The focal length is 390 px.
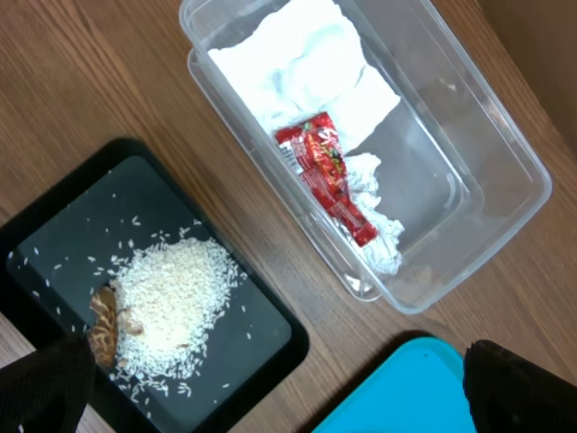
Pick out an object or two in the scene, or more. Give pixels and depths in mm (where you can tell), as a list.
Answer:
- red wrapper (325, 175): 382 mm
- clear tub (498, 156)
- brown scrap (107, 324): 357 mm
- black tray (28, 260): 362 mm

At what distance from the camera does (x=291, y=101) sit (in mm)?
387

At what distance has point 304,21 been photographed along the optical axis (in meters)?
0.407

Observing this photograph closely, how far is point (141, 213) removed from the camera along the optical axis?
38.1 cm

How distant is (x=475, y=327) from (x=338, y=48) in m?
0.343

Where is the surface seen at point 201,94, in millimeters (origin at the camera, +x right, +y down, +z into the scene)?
(-90, -125, 399)

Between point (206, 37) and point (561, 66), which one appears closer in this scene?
point (206, 37)

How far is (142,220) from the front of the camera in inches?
15.02

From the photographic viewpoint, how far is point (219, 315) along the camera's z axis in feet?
1.286

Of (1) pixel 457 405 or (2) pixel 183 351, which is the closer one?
(2) pixel 183 351

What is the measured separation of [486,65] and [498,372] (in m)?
0.473

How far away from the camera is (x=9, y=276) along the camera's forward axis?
35.8 centimetres

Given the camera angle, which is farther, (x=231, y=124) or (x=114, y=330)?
(x=231, y=124)

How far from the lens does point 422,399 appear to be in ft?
1.408

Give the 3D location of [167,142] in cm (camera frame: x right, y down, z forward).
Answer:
(-12.2, -7.5, 39.2)

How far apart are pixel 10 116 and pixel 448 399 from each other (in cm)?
54.1

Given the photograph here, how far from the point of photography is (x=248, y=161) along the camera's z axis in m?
0.406

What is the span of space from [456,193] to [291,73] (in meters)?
0.226
